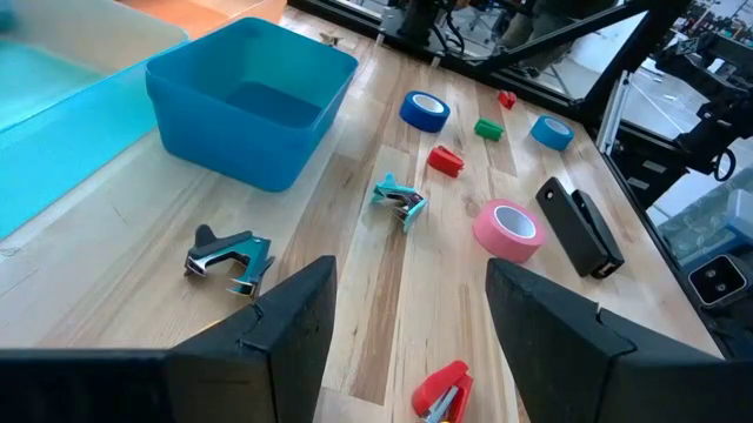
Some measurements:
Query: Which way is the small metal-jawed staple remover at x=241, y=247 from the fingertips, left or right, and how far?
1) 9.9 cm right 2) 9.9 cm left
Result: 2
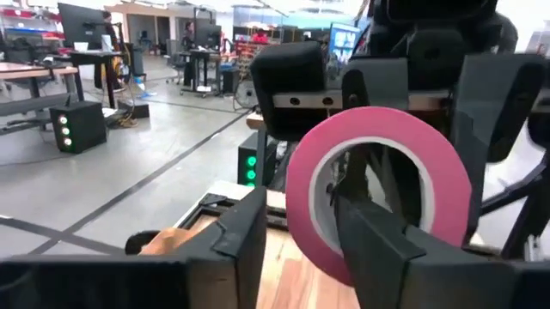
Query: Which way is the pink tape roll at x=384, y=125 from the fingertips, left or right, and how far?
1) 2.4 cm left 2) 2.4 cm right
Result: 2
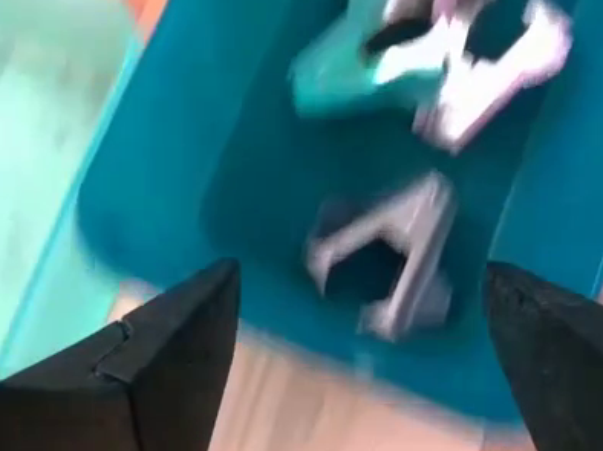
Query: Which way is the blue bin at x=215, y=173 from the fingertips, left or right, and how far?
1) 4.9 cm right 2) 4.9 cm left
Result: 2
